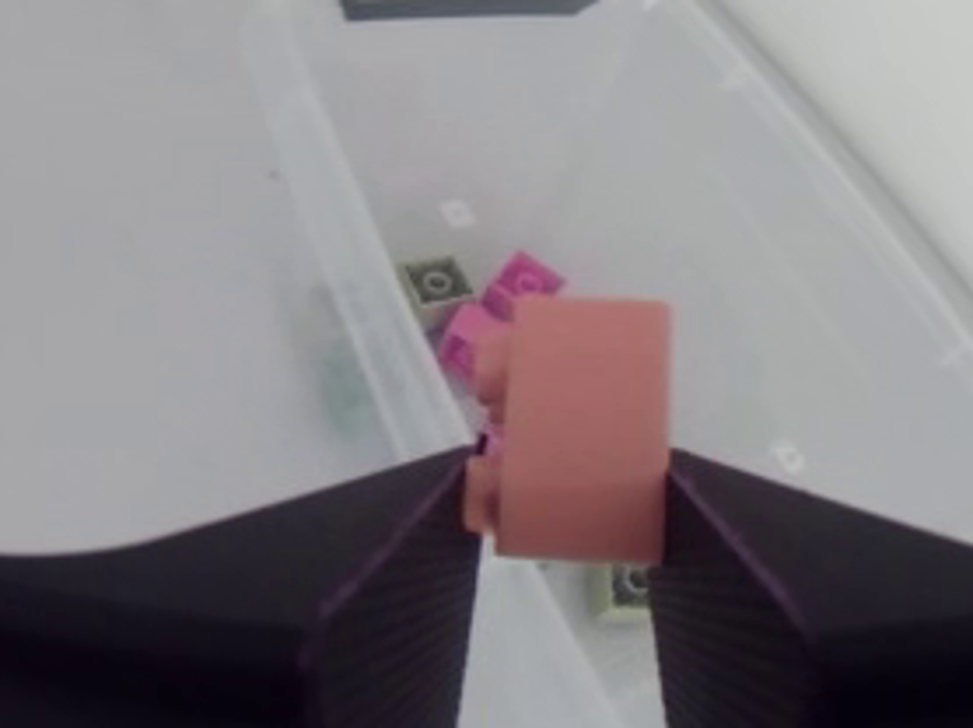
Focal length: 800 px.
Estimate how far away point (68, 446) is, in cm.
28.8
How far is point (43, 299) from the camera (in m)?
0.33
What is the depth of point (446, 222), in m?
0.45
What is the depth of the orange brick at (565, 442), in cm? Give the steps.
Real size ≈ 3.2 cm
Endpoints: (565, 295), (565, 561)
Size in pixels = 561 - 295 = 266 px
Depth = focal length × real size / size in pixels = 800 × 3.2 / 266 = 9.6 cm
